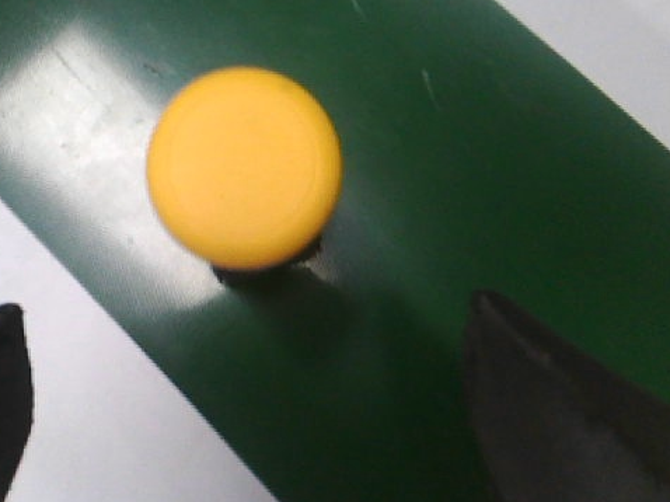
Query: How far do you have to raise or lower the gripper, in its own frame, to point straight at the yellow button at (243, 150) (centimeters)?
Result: 3.4 up
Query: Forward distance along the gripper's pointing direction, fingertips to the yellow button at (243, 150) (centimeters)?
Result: 0.6
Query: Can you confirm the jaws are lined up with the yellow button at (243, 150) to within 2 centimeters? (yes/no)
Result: No.
